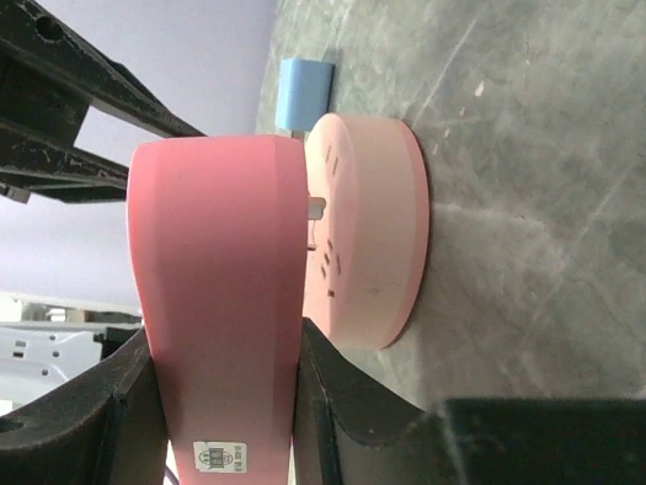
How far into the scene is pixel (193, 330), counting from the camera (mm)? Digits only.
100
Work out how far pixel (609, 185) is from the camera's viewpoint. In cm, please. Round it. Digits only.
12
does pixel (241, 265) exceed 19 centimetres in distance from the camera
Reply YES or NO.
NO
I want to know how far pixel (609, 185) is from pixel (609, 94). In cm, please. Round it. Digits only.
2
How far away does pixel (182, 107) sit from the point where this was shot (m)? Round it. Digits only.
0.62
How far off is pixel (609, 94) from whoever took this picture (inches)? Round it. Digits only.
5
